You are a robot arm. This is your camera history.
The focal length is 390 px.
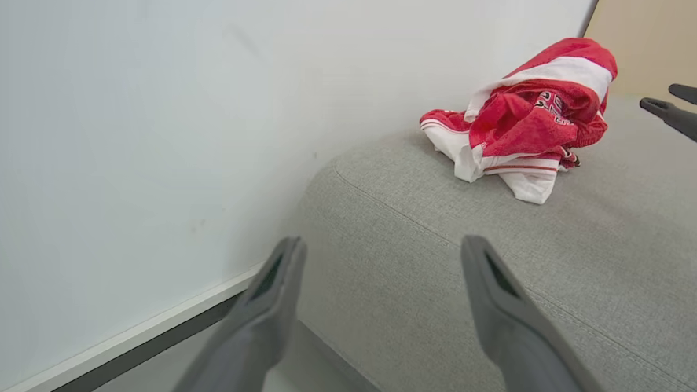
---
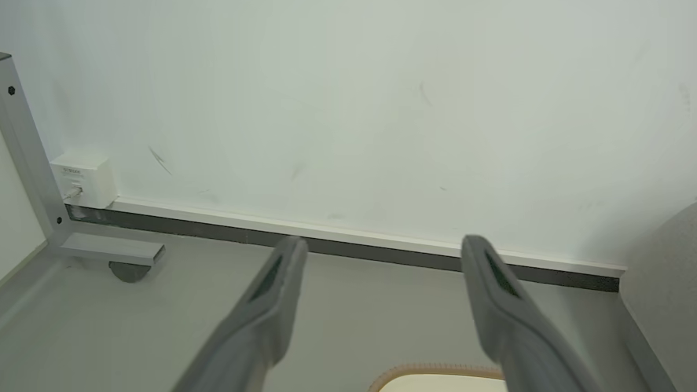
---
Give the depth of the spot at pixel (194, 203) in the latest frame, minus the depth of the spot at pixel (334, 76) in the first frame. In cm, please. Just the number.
20.3
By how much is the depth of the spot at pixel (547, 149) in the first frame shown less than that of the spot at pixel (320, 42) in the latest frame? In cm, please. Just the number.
23.6
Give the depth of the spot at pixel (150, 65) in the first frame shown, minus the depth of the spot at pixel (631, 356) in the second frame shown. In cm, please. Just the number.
-25.7
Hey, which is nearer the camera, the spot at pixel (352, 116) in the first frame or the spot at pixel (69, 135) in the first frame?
spot at pixel (69, 135) in the first frame
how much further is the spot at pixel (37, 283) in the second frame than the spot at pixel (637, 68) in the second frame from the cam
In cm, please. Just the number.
11.0
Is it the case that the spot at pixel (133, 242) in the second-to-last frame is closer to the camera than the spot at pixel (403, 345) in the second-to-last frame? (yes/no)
no
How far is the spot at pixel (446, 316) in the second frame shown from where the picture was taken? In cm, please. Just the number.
71.7
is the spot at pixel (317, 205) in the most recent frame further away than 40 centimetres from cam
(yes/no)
yes
